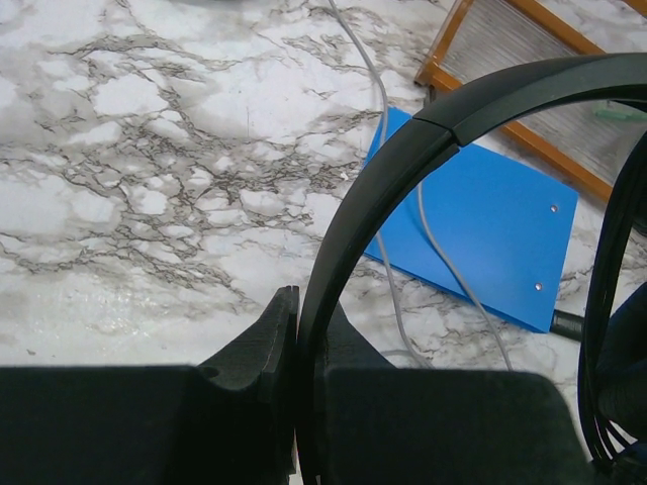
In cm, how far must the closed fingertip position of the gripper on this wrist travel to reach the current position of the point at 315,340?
5.8

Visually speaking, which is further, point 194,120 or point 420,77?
point 420,77

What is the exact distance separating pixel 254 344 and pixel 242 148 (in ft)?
0.98

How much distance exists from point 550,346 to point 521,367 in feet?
0.14

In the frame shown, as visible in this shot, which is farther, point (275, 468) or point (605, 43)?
point (605, 43)

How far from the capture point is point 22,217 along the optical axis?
0.988 feet

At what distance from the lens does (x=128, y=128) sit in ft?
1.10

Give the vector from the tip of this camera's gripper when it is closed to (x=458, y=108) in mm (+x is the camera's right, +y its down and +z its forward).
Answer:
(33, -46, -71)

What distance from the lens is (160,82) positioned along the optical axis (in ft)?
1.15

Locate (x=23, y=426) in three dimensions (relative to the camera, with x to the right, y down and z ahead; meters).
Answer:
(-0.024, 0.014, 0.030)

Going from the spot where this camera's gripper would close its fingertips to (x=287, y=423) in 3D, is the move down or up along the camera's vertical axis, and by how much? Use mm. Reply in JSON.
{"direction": "down", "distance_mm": 20}

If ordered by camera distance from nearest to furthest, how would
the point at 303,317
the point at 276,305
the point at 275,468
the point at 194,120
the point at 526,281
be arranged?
1. the point at 275,468
2. the point at 303,317
3. the point at 276,305
4. the point at 194,120
5. the point at 526,281

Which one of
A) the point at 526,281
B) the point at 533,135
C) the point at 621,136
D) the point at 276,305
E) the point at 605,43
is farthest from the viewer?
the point at 605,43

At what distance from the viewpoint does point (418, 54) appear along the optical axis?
1.428 feet

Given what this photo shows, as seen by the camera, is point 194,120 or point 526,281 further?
point 526,281

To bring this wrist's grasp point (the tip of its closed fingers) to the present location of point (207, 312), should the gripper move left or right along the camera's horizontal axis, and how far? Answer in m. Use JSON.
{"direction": "left", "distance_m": 0.090}

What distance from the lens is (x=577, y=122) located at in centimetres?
46.6

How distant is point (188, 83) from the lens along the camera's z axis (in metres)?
0.36

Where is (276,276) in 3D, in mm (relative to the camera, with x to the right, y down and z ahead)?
(-44, 25, 343)

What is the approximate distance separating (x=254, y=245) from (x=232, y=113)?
12.5cm

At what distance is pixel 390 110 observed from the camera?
16.01 inches

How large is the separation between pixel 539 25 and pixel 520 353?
0.39 meters

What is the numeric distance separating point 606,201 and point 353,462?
1.691 feet

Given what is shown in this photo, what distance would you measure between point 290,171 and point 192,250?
0.371ft

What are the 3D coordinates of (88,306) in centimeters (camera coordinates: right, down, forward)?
(-18.3, 4.5, 30.1)

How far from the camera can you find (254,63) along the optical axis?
1.247 feet

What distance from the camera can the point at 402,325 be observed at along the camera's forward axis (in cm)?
36.5
